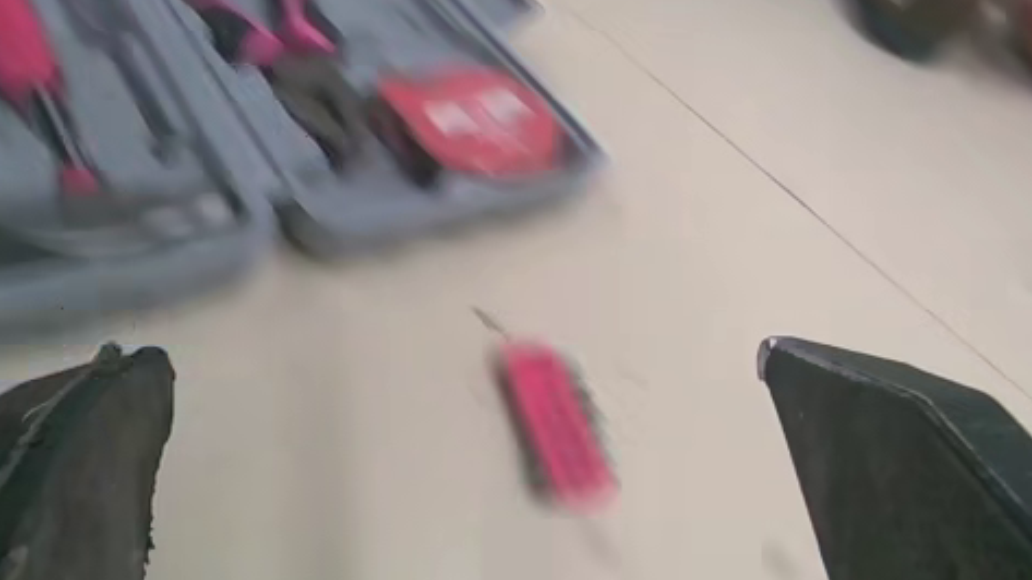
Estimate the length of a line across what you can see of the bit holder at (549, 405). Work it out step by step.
True span ≈ 2.5 cm
Endpoints: (508, 419), (587, 393)
Span in the image = √((587 - 508)² + (419 - 393)²) = 83 px
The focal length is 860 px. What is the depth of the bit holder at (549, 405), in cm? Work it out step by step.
Distance = focal length · true span / span in the image = 860 · 2.5 / 83 = 25.9 cm
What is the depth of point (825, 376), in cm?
8.7
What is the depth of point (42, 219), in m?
0.23
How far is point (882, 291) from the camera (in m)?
0.34
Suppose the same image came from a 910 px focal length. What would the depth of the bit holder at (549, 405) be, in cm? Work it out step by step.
Distance = focal length · true span / span in the image = 910 · 2.5 / 83 = 27.4 cm
